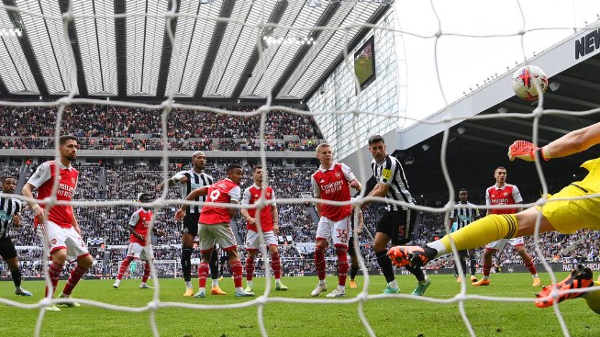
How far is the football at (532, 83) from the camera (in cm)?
469.5
